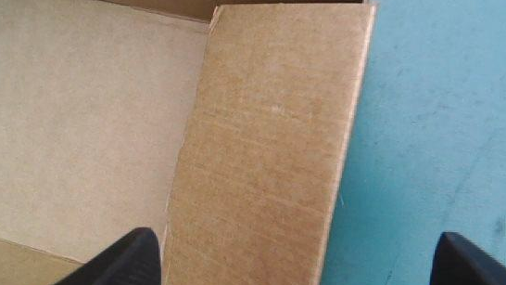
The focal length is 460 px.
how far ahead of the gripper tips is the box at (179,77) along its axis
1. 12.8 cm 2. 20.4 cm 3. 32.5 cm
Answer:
2
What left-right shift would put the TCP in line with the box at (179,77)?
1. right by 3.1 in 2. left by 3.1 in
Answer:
2
